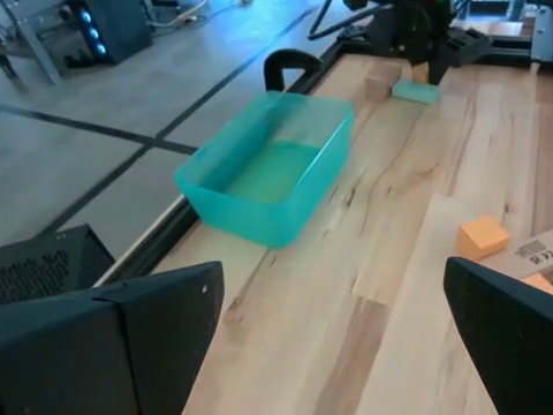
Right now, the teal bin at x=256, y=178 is 35.3 cm from the gripper tips.
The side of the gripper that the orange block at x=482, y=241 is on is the right.
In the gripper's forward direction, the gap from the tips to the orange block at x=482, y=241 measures 19.2 cm.
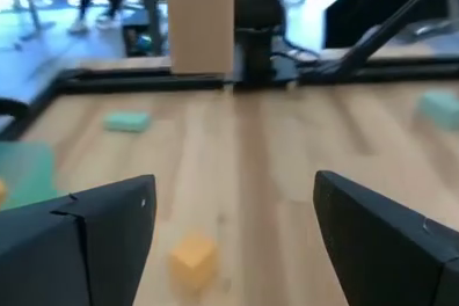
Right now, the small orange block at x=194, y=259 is 21.0 cm from the gripper tips.
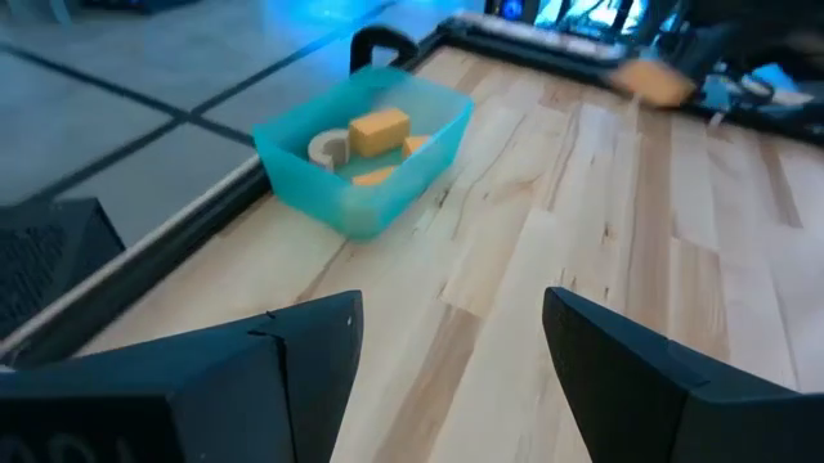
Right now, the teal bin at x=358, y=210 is 22.1 cm from the gripper tips.
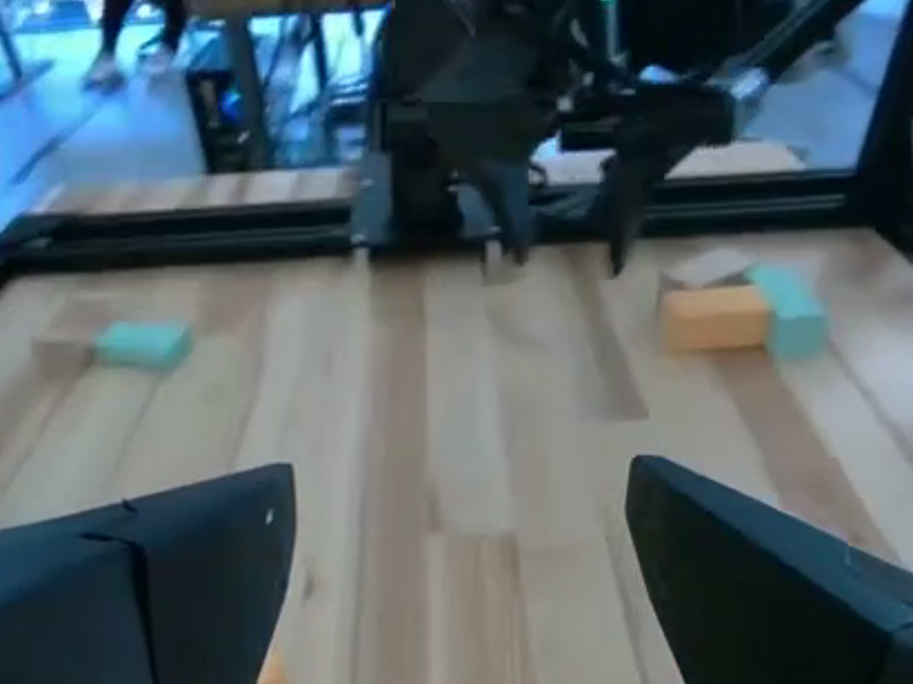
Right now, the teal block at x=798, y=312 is 42.3 cm from the gripper tips.
